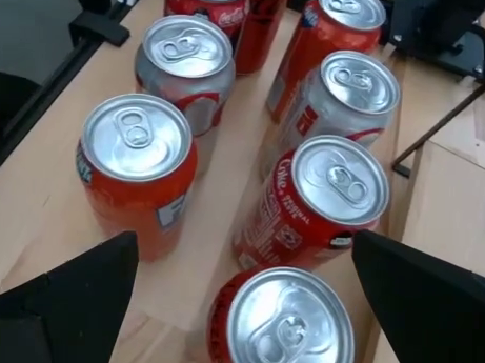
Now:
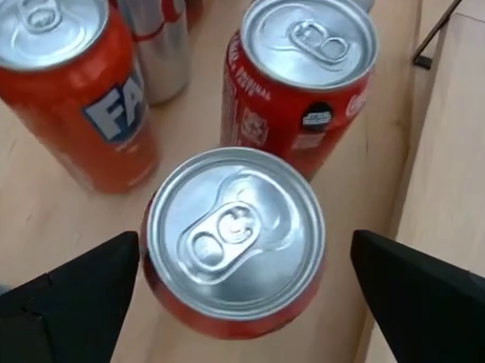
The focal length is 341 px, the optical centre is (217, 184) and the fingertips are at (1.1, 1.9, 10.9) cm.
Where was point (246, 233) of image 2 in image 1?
[297, 340]
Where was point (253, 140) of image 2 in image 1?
[284, 244]
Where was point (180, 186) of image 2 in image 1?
[250, 293]
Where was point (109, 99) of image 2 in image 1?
[176, 202]
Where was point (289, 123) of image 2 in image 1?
[320, 241]
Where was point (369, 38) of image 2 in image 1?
[382, 187]
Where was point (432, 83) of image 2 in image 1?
[411, 194]
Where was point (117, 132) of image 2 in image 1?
[170, 221]
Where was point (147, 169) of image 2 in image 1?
[173, 243]
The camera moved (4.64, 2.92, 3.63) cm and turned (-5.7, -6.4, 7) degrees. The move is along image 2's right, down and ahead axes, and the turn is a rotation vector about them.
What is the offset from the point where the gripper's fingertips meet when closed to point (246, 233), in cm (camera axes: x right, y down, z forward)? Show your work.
In image 1: (297, 340)
Lens distortion: small
Corrected for the turn = (297, 340) rotated by (5.7, 6.4, -7) degrees = (351, 292)
Disparity in x = 351 - 246 = 105 px
Pixels from centre = 351 - 217 = 134 px
Depth = (focal length * move right - pixels from centre * move ahead) / disparity = (341 * 4.64 - 134 * 3.63) / 105 = (1582.24 - 486.42) / 105 = 1095.82 / 105 = 10.4 cm
Right of the camera = (x - centre x) * depth / focal length = (246 - 217) * 10.4 / 341 = 0.9 cm
Down from the camera = (y - centre y) * depth / focal length = (233 - 184) * 10.4 / 341 = 1.5 cm
Offset = (right, down, depth) - fingertips = (0.9, 1.5, 10.4) - (1.1, 1.9, 10.9) = (-0.2, -0.4, -0.5) cm
Between the fingers? yes
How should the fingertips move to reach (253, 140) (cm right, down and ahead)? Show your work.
In image 1: (284, 244)
Lens distortion: small
Corrected for the turn = (284, 244) rotated by (5.7, 6.4, -7) degrees = (328, 200)
Disparity in x = 328 - 253 = 75 px
Pixels from centre = 328 - 217 = 111 px
Depth = (focal length * move right - pixels from centre * move ahead) / disparity = (341 * 4.64 - 111 * 3.63) / 75 = (1582.24 - 402.93) / 75 = 1179.31 / 75 = 15.7 cm
Right of the camera = (x - centre x) * depth / focal length = (253 - 217) * 15.7 / 341 = 1.7 cm
Down from the camera = (y - centre y) * depth / focal length = (140 - 184) * 15.7 / 341 = -2.0 cm
Offset = (right, down, depth) - fingertips = (1.7, -2.0, 15.7) - (1.1, 1.9, 10.9) = (0.6, -3.9, 4.8) cm
Between the fingers? no
